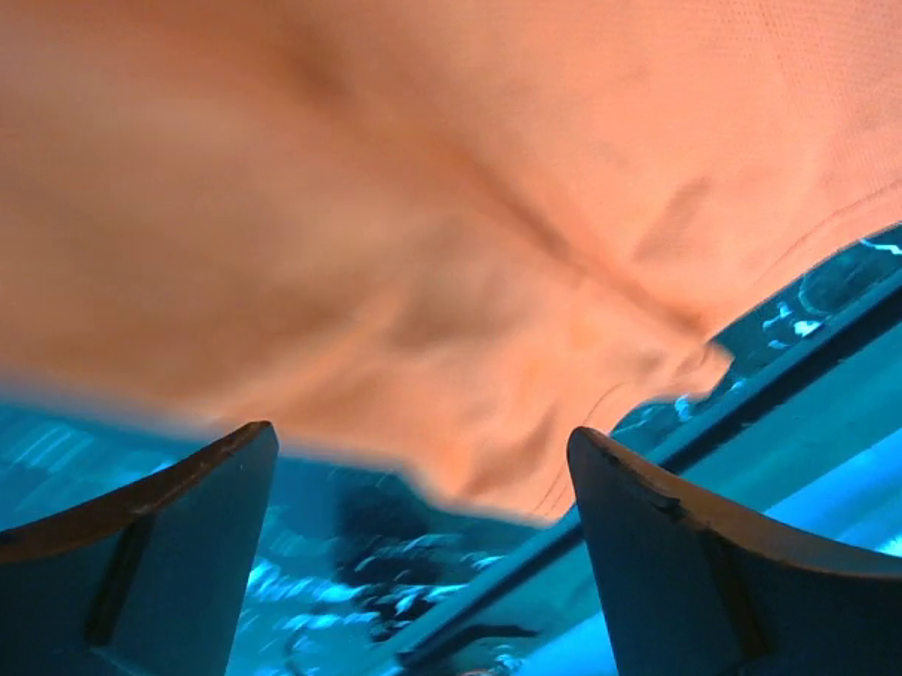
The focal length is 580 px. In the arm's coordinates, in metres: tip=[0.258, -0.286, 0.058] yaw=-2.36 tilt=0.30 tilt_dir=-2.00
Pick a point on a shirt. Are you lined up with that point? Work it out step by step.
Shirt: at (397, 223)
Where the gripper would land: (387, 342)
Offset right in the image ≈ 0.003 m
Offset up in the image ≈ 0.040 m
Image right, in the arm's axes = (cos(yaw), sin(yaw)) = (cos(-2.36), sin(-2.36)) = (-0.710, -0.704)
Image up, in the arm's axes = (-sin(yaw), cos(yaw)) = (0.704, -0.710)
Move = offset right * image right + offset up * image up = 0.003 * (-0.710, -0.704) + 0.040 * (0.704, -0.710) = (0.026, -0.031) m
Goal = tip + move = (0.258, -0.286) + (0.026, -0.031) = (0.284, -0.317) m
Distance to move = sqrt(0.026^2 + (-0.031)^2) = 0.040 m
Lined up (within 0.02 m)? 0.040 >= 0.02, so no
